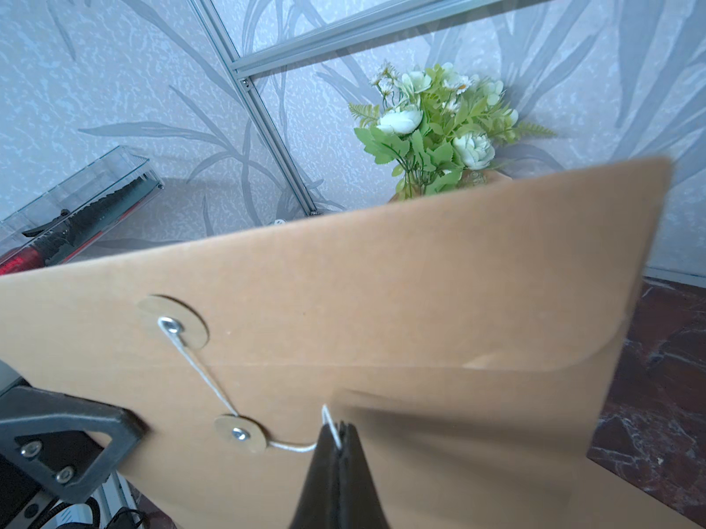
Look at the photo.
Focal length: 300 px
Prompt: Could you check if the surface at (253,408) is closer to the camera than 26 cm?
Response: yes

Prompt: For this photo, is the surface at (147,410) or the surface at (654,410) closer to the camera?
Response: the surface at (147,410)

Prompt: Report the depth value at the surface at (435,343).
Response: approximately 7.1 cm

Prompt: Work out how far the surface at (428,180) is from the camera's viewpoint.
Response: approximately 41.9 cm

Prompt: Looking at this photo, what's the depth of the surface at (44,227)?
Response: approximately 47.1 cm

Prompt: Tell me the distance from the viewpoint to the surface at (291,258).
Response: approximately 6.9 cm

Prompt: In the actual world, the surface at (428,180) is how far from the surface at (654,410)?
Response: approximately 36.9 cm

